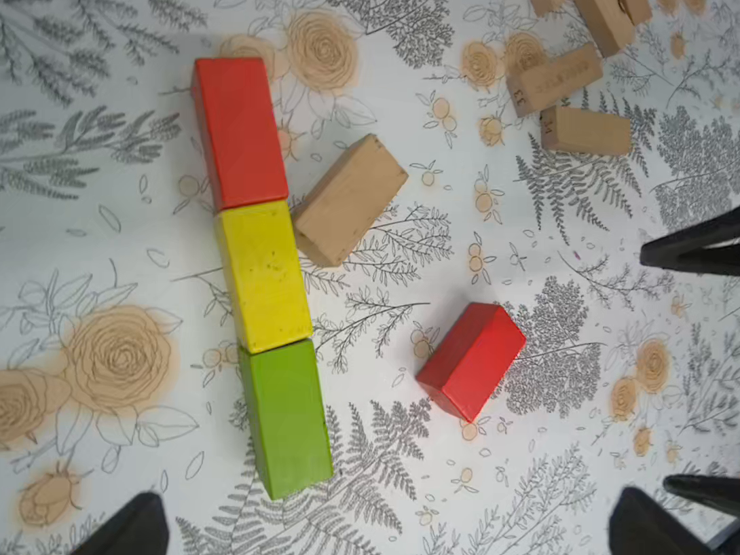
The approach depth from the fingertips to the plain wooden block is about 14 cm.
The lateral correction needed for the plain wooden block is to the left.
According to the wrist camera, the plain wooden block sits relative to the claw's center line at 1 cm up.
